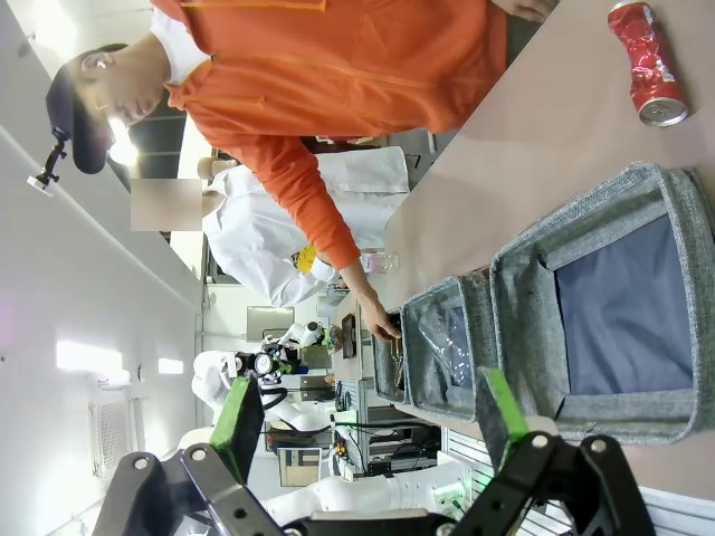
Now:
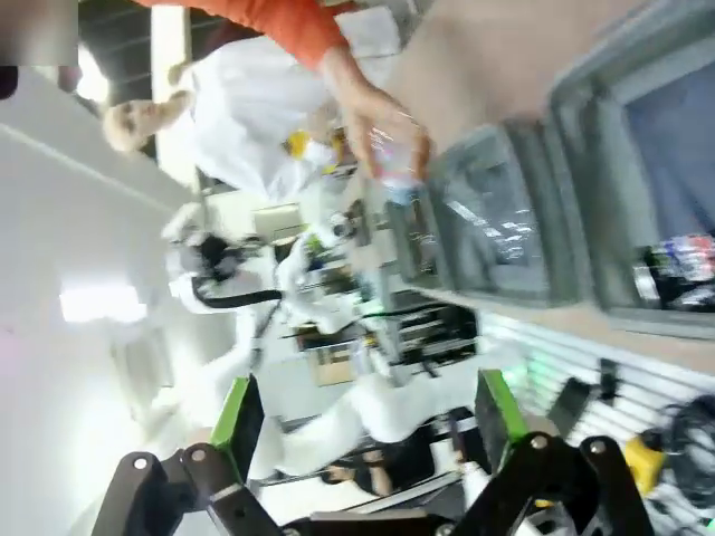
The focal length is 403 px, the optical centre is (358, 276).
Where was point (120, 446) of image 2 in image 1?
[78, 498]
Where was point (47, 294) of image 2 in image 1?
[43, 335]
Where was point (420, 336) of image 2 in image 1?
[388, 452]
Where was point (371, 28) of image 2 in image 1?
[385, 165]
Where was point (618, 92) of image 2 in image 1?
[550, 259]
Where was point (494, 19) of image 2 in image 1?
[477, 186]
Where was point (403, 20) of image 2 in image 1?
[416, 161]
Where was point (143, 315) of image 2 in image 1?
[125, 382]
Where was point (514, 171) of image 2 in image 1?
[466, 315]
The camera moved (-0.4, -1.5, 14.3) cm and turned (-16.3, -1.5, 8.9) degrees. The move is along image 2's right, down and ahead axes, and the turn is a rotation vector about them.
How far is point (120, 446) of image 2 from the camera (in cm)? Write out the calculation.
Match in image 1: (78, 498)
Lens distortion: too large to triangulate
Estimated depth ≈ 207.2 cm
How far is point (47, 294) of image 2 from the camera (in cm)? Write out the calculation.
Match in image 1: (43, 335)
Lens distortion: too large to triangulate
Estimated depth ≈ 182.6 cm
